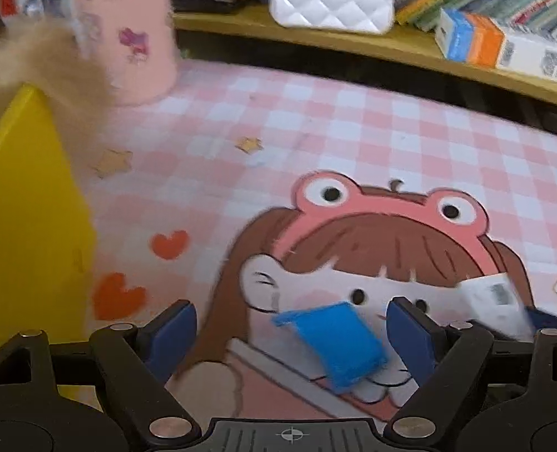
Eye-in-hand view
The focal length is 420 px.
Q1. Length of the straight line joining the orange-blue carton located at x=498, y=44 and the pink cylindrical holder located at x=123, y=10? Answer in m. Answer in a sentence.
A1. As the crow flies, the orange-blue carton located at x=498, y=44 to the pink cylindrical holder located at x=123, y=10 is 0.348 m.

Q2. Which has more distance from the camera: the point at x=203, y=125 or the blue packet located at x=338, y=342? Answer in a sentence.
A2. Seen from the camera, of the blue packet located at x=338, y=342 and the point at x=203, y=125 the further one is the point at x=203, y=125.

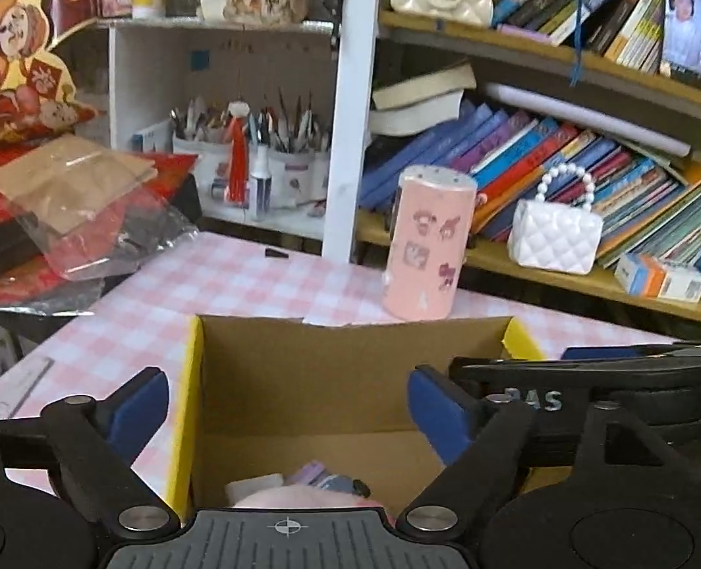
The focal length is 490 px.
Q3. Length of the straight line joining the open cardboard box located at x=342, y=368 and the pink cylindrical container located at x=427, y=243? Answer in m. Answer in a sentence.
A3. As the crow flies, the open cardboard box located at x=342, y=368 to the pink cylindrical container located at x=427, y=243 is 0.205 m.

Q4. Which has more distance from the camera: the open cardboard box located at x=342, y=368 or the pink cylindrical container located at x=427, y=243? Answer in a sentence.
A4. Seen from the camera, of the pink cylindrical container located at x=427, y=243 and the open cardboard box located at x=342, y=368 the further one is the pink cylindrical container.

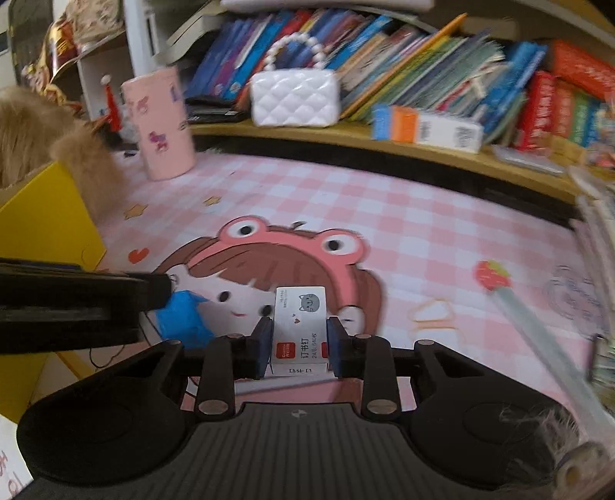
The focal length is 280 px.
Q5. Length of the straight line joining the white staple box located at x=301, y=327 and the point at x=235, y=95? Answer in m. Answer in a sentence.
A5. As the crow flies, the white staple box located at x=301, y=327 to the point at x=235, y=95 is 0.462 m.

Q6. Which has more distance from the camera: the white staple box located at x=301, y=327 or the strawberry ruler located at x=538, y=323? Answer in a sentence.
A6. Seen from the camera, of the strawberry ruler located at x=538, y=323 and the white staple box located at x=301, y=327 the further one is the strawberry ruler.

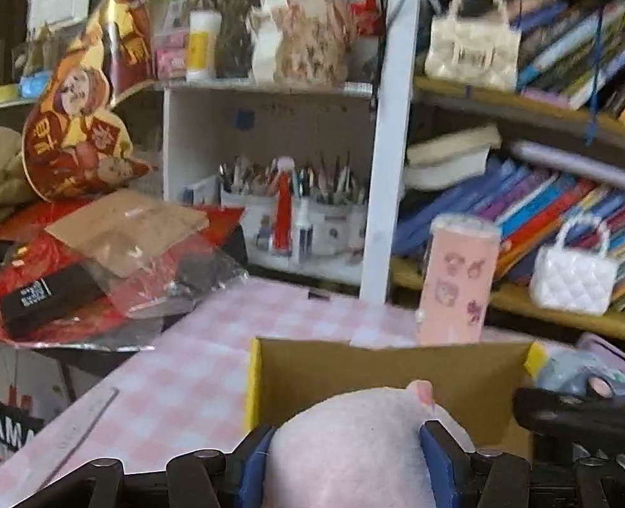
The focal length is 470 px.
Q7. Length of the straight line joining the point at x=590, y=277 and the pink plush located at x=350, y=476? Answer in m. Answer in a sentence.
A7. As the crow flies, the point at x=590, y=277 to the pink plush located at x=350, y=476 is 0.618 m.

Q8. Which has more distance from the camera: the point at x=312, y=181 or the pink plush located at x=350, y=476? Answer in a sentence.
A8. Seen from the camera, of the pink plush located at x=350, y=476 and the point at x=312, y=181 the further one is the point at x=312, y=181.

